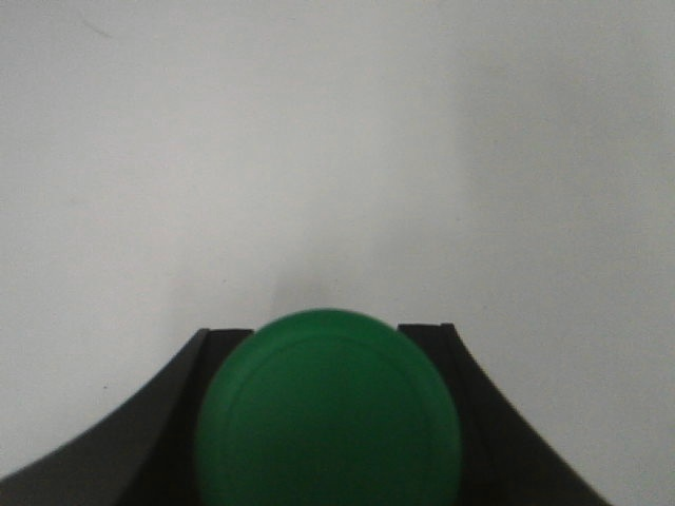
Input: When you look at this photo, can you tell me which of the two, the point at x=58, y=489 or the point at x=548, y=307, is positioned farther away from the camera that took it?
a) the point at x=58, y=489
b) the point at x=548, y=307
Output: b)
Input: When you look at this photo, can you tell me which of the two, the point at x=246, y=489 or the point at x=212, y=159, is positioned farther away from the camera that took it?
a) the point at x=246, y=489
b) the point at x=212, y=159
Output: b)
Input: When you look at this photo, can you tell me which of the two, the point at x=121, y=148 or the point at x=223, y=369, is positioned farther away from the camera that took it?
a) the point at x=223, y=369
b) the point at x=121, y=148
Output: b)
Input: Give me the depth of the point at x=126, y=263.
a) 0.121m
b) 0.172m
Output: b)
